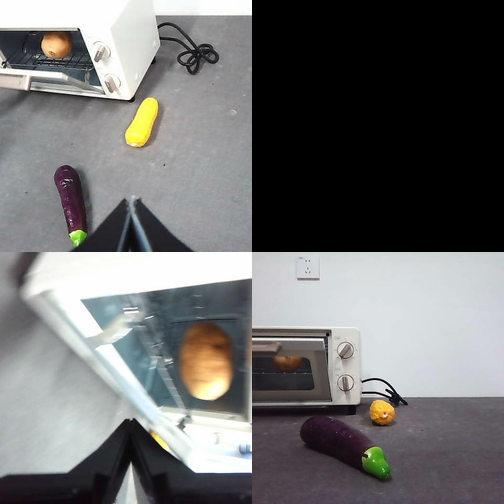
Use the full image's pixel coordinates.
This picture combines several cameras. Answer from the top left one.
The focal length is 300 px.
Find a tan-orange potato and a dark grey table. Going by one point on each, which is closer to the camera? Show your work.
Tan-orange potato: at (55, 44), depth ≈ 62.0 cm
Dark grey table: at (248, 156), depth ≈ 53.8 cm
Comparison: 53.8 < 62.0
Closer: dark grey table
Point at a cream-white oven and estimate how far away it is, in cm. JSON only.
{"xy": [115, 28], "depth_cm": 55.0}
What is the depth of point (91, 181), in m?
0.58
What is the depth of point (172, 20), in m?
0.89
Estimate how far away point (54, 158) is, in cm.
63.7
